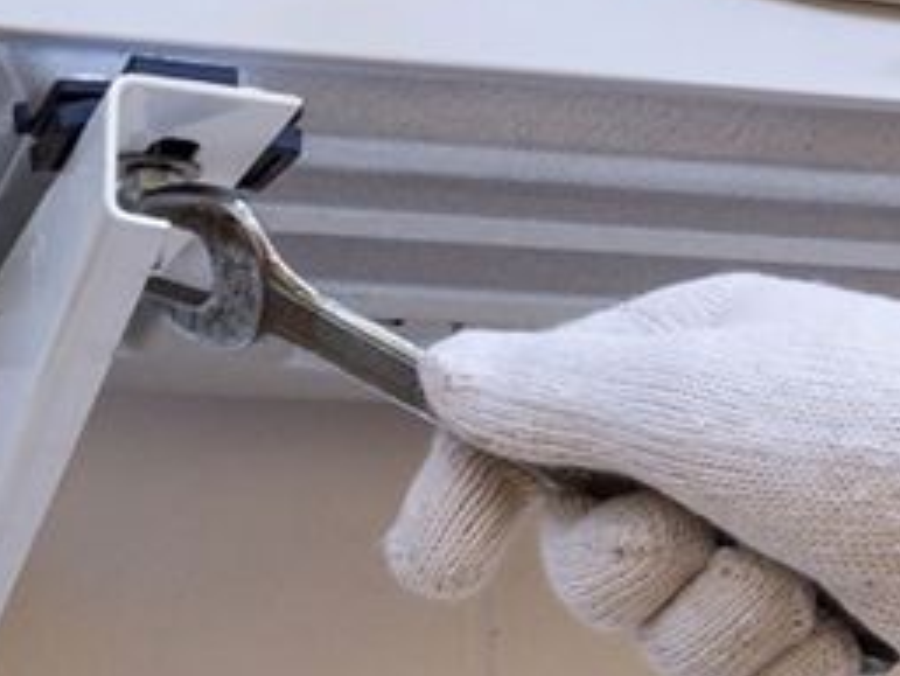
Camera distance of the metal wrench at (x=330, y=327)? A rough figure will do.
approximately 108 centimetres
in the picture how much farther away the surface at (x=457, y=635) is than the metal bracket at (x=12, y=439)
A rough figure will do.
approximately 30 centimetres
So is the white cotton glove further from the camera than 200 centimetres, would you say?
no
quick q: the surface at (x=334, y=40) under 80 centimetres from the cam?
no
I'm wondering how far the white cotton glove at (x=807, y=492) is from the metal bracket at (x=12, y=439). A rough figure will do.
approximately 20 centimetres
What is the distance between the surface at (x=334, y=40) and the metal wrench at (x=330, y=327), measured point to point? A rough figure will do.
approximately 8 centimetres
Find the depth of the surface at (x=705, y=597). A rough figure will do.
approximately 109 centimetres
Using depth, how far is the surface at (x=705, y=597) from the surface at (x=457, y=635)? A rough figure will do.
approximately 30 centimetres
